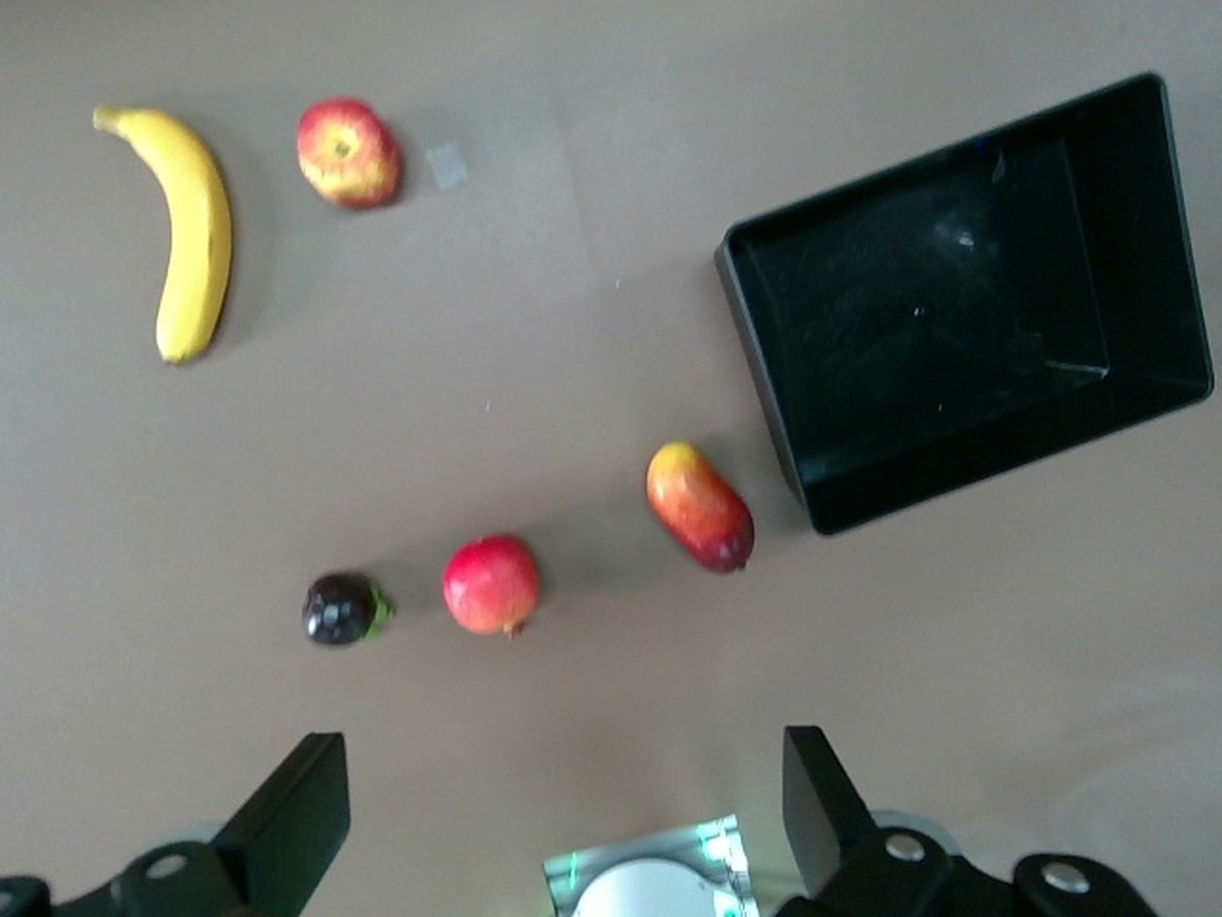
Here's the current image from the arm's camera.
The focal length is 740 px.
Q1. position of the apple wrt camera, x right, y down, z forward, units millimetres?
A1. (-187, -220, 516)

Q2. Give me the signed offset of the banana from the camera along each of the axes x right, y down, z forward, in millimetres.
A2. (-319, -176, 550)

